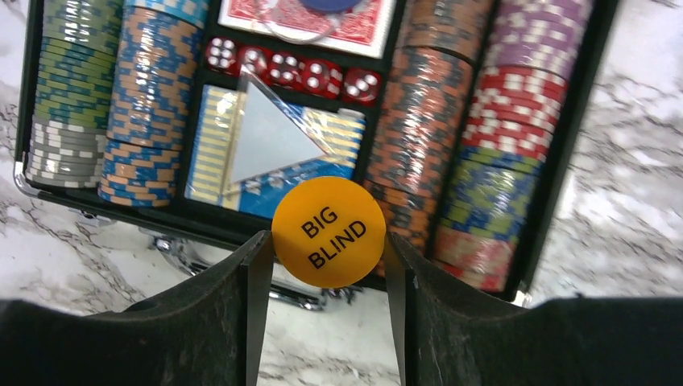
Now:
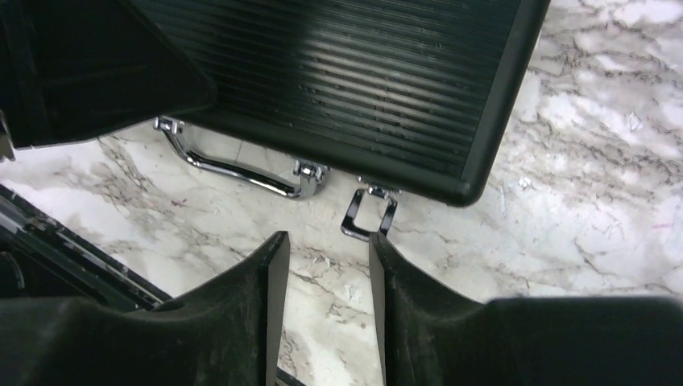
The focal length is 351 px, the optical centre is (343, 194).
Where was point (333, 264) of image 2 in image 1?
[362, 376]
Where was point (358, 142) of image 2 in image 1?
hidden
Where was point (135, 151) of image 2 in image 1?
[122, 260]
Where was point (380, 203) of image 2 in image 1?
hidden
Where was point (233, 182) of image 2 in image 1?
hidden
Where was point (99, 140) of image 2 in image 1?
[76, 249]
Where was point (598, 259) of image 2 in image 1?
hidden
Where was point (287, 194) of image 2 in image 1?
[308, 306]
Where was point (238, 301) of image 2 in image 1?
on the gripper
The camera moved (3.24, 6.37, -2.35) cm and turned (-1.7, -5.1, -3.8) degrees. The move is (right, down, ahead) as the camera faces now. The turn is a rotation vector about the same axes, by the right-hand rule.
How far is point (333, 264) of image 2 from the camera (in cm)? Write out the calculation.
Same point in image 1: (362, 376)
Lens distortion: small
Corrected for the turn = (362, 376) rotated by (1.7, 5.1, 3.8) degrees = (381, 366)
Parallax in y = 366 − 264 = 102 px
Pixels from centre = 366 − 194 = 172 px
Depth = (focal length × move down − pixels from centre × move ahead) ÷ parallax = (351 × 6.37 − 172 × (-2.35)) ÷ 102 = (2235.87 − (-404.2)) ÷ 102 = 2640.07 ÷ 102 = 25.9 cm
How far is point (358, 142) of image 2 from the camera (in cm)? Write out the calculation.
Same point in image 1: hidden, so can't triangulate
Estimated depth ≈ 17.6 cm
